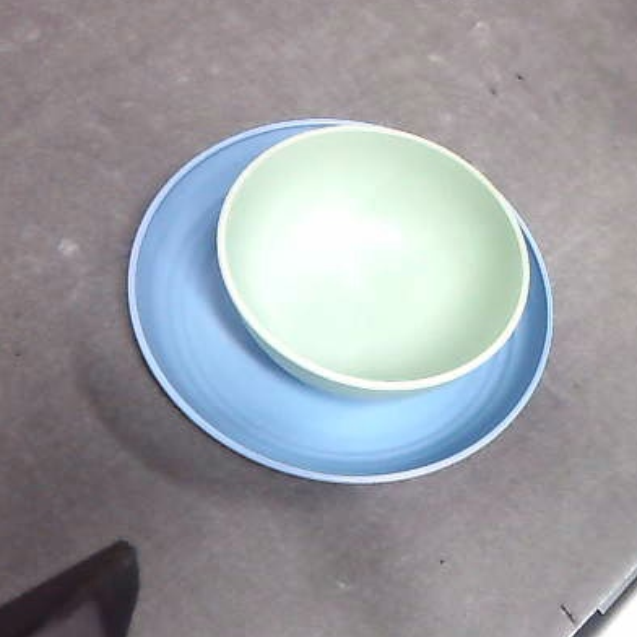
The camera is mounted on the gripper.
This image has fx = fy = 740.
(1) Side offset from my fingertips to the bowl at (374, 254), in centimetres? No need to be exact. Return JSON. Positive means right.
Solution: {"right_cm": -2}
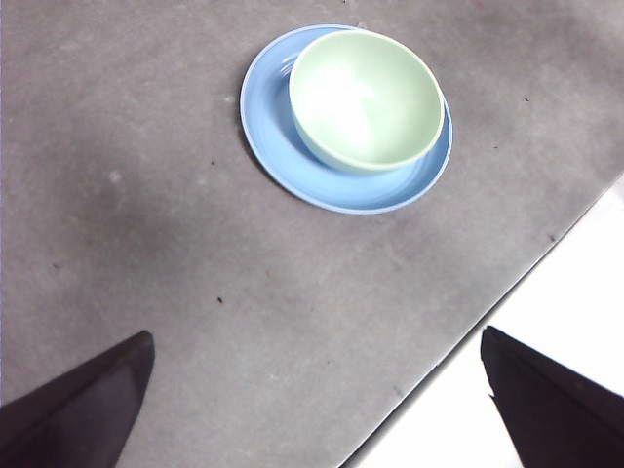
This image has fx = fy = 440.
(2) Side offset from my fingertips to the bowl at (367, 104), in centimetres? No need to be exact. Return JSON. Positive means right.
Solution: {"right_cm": 5}
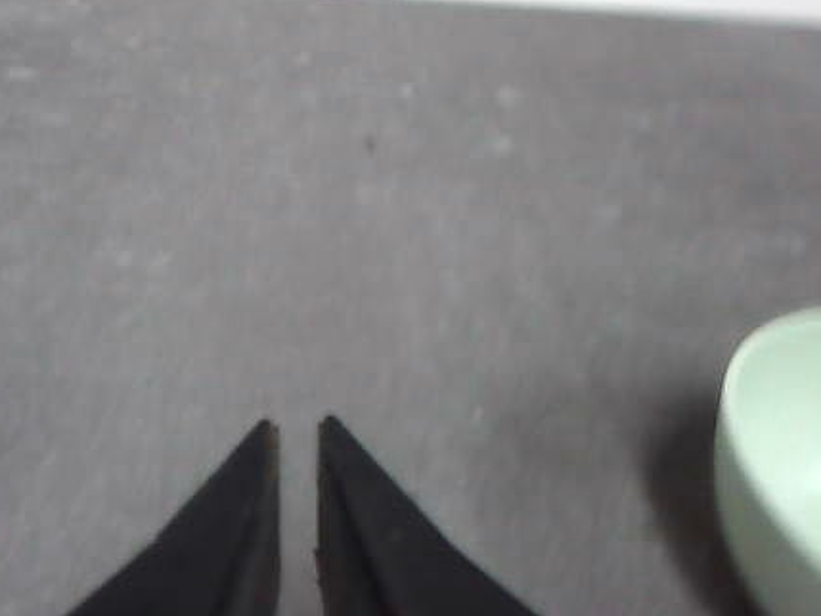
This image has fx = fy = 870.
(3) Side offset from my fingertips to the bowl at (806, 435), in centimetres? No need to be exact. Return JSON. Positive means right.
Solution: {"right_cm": 16}
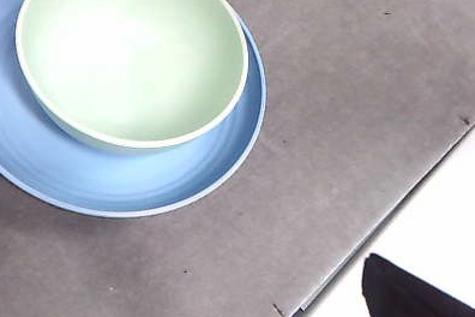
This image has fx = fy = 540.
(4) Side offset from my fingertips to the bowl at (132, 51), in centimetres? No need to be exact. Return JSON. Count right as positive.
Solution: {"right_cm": -2}
